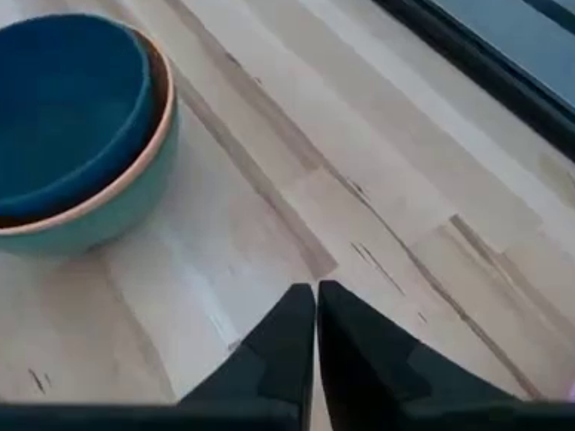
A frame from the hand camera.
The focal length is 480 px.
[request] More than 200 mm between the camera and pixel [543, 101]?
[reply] yep
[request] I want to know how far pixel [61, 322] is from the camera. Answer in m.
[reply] Maybe 0.293 m.
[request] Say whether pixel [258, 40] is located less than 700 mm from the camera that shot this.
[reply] yep
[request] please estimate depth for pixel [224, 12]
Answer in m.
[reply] Close to 0.437 m.
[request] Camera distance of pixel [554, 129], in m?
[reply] 0.350 m.
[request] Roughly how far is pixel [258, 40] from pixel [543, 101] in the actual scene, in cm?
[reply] That's roughly 22.9 cm.
